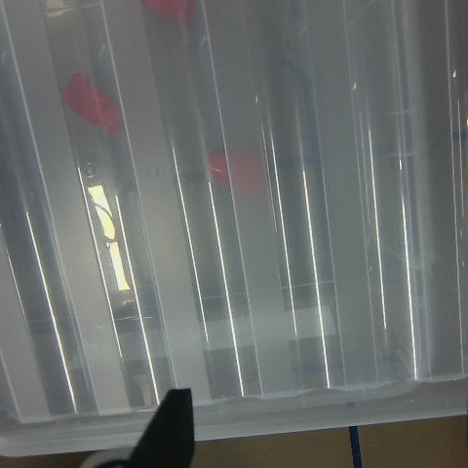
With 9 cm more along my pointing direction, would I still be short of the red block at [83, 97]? yes
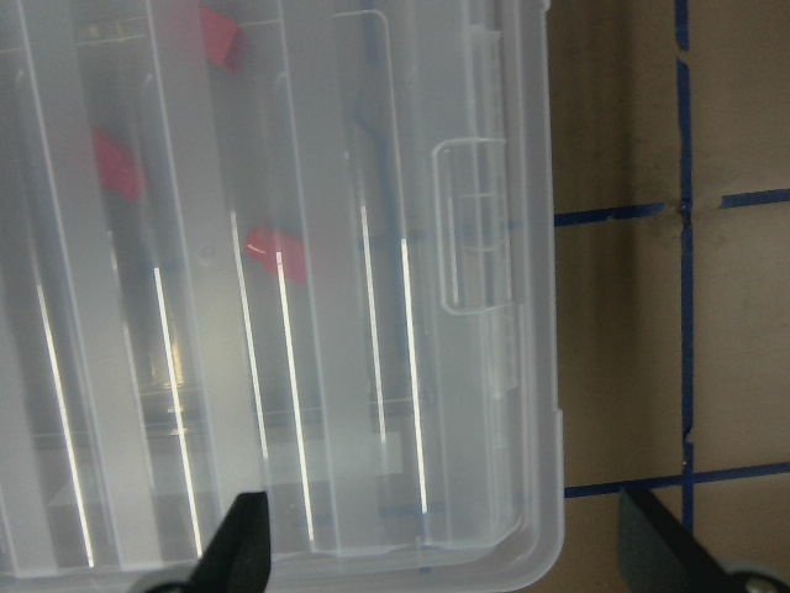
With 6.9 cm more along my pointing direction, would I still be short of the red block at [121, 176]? yes
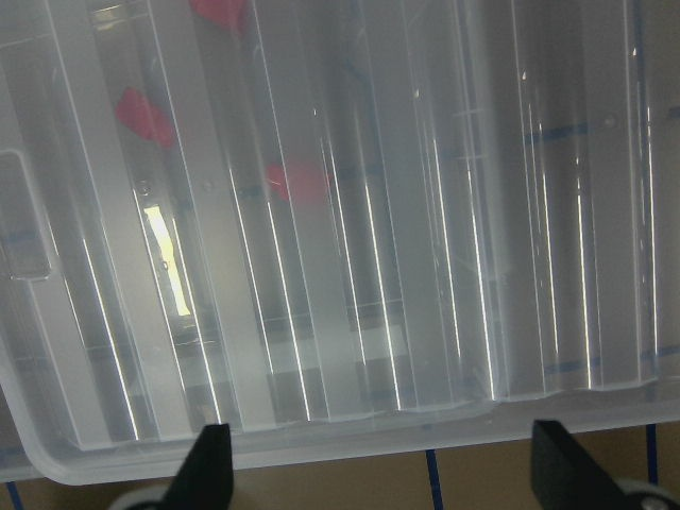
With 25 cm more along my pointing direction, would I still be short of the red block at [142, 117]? no
